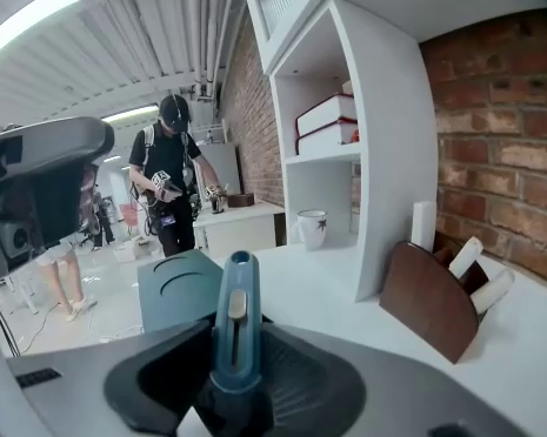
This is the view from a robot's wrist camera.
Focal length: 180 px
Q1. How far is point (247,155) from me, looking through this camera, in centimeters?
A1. around 207.1 centimeters

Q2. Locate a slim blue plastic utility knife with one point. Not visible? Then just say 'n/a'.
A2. (234,317)

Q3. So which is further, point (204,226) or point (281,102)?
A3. point (204,226)

